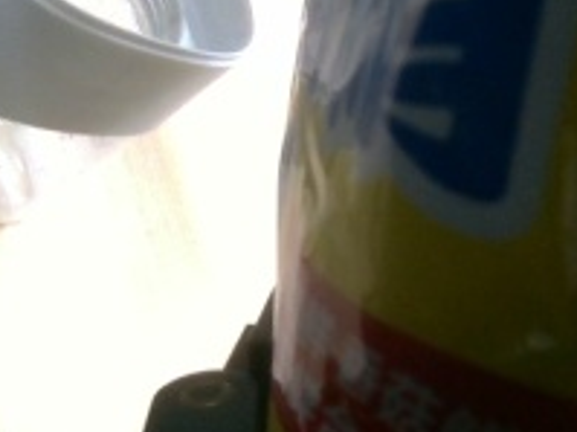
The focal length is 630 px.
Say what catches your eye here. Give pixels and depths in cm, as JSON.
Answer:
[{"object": "jar", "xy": [7, 56], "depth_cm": 13.4}]

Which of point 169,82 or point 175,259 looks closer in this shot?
point 169,82

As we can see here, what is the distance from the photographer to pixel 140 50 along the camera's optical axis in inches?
5.44

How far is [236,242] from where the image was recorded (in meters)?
0.293

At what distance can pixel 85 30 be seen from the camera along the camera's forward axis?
130 millimetres

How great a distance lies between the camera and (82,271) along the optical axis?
0.231 m

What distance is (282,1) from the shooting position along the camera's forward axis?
413mm

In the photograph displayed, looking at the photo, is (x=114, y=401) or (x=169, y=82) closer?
(x=169, y=82)

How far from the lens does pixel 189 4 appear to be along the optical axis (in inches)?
6.57

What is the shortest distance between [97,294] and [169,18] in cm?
10.6

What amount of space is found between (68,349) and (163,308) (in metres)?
0.041

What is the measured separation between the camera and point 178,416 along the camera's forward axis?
78 millimetres

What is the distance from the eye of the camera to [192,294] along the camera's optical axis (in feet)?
0.857

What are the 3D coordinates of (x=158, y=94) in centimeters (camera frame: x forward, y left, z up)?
(15.6, 2.9, 2.8)

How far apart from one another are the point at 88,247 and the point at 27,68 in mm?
109

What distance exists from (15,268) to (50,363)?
0.106 ft

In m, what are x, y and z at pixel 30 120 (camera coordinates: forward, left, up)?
(0.152, 0.056, 0.021)
